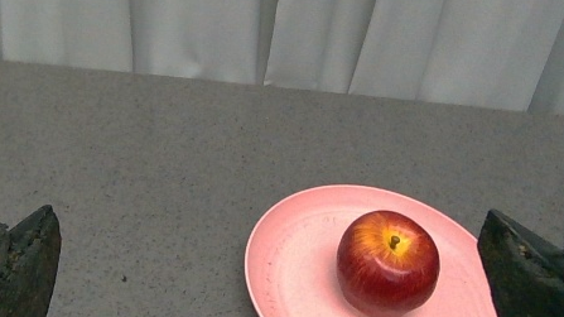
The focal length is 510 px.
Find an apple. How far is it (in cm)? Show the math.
Position in the image: (389, 264)
Edge pixels: (337, 264), (439, 264)
Apparent span = 439 - 337 = 102 px
Real span ~ 7.7 cm
Depth = focal length * real span / apparent span = 510 * 7.7 / 102 = 38.5 cm
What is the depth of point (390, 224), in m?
0.406
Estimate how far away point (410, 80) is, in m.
0.723
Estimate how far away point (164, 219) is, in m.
0.505
